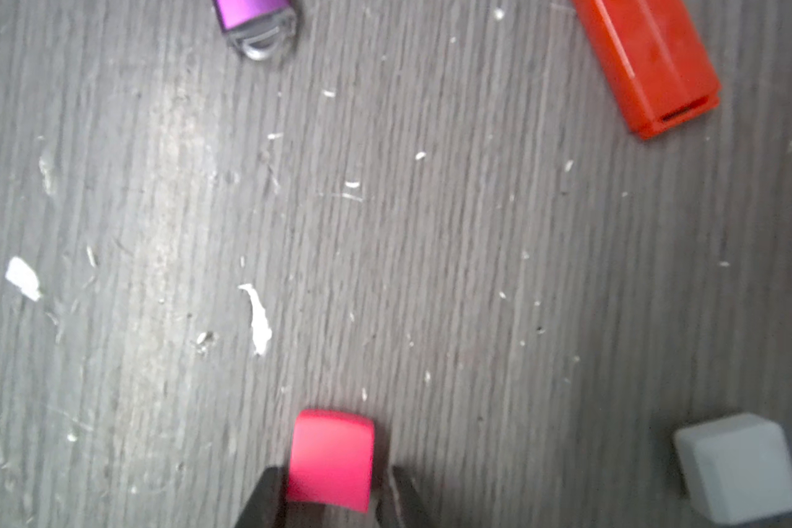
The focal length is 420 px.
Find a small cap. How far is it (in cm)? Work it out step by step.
Pixel: (330, 448)
Opposite edges: (290, 453), (373, 465)
Span in the image = sqrt((373 - 290)^2 + (465 - 453)^2) = 84 px
Actual span ≈ 1.8 cm
Distance from the camera = focal length * actual span / span in the image = 420 * 1.8 / 84 = 9.0 cm
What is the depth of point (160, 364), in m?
0.10
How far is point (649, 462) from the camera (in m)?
0.09
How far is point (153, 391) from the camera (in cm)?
10.0
